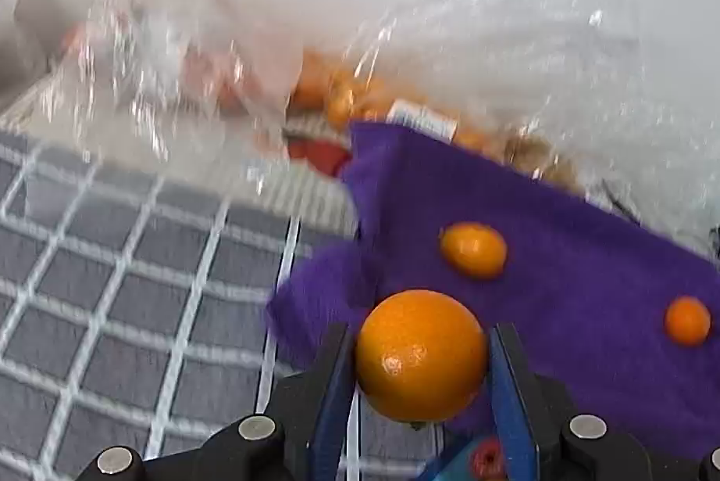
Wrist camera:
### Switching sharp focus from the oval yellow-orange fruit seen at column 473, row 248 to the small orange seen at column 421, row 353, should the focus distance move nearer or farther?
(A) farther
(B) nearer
(B) nearer

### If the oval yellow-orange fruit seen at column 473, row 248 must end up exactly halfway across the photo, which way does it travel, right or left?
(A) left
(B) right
(A) left

